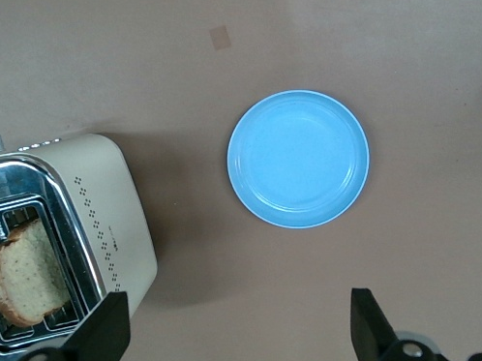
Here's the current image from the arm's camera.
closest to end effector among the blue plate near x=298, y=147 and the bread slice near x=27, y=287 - The bread slice
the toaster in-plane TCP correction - 19.6 cm to the left and 1.3 cm up
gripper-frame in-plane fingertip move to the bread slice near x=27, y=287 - 22.8 cm to the left and 8.7 cm down
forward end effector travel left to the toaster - 23.0 cm
